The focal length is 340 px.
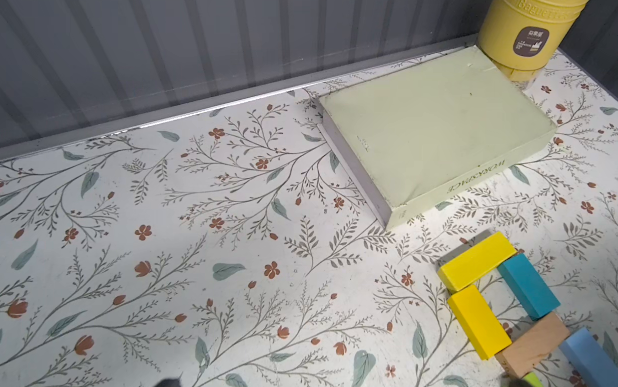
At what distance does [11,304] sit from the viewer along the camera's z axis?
0.334m

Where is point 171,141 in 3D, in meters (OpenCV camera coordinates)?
(-0.168, -0.061, 0.443)

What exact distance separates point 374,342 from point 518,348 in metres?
0.136

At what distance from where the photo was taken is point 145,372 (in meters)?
0.301

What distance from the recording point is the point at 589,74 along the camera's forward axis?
0.594m

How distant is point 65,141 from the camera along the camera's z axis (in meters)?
0.450

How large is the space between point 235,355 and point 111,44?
0.356 meters

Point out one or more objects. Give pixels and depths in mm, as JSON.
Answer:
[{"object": "teal block", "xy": [528, 286], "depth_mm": 325}, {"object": "light blue block", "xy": [596, 366], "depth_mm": 283}]

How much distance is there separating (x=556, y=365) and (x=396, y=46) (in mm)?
492

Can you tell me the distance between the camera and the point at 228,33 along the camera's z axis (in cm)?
45.9

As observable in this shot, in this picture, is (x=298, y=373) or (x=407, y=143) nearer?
(x=298, y=373)

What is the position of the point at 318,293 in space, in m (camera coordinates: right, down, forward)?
(0.011, 0.094, 0.337)

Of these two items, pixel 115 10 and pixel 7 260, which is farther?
pixel 115 10

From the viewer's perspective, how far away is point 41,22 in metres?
0.381

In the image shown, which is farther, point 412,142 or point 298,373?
point 412,142

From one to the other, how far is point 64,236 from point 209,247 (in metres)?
0.146

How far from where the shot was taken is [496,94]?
43.9 centimetres

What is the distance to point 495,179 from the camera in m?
0.416
